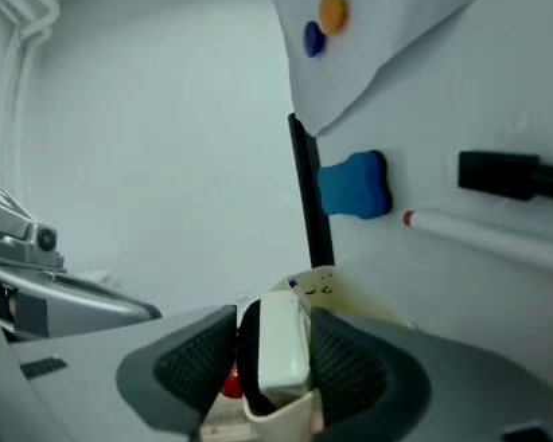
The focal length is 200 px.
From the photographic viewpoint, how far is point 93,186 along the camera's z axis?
1.17 m

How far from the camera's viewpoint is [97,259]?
1224mm

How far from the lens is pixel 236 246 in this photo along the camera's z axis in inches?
54.79

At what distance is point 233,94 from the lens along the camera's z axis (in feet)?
4.21

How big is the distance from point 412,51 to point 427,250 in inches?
3.52

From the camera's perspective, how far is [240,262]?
140.6 cm

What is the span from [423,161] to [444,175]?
0.01m

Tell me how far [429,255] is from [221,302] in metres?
1.52

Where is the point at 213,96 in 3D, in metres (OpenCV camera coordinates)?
(-0.447, -0.887, 1.257)

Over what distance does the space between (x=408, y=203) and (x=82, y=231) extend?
74.14 inches

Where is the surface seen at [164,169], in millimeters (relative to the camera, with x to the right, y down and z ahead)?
(-766, -345, 1258)

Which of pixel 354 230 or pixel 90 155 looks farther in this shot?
pixel 90 155

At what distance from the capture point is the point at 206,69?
122.0 cm

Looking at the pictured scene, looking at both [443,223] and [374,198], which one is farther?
[374,198]

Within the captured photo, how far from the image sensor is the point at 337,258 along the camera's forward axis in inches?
7.75

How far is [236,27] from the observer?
47.56 inches

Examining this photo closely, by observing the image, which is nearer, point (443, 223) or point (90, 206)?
point (443, 223)

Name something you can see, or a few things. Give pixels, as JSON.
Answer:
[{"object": "box", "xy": [284, 439]}, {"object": "eraser", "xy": [283, 364]}]
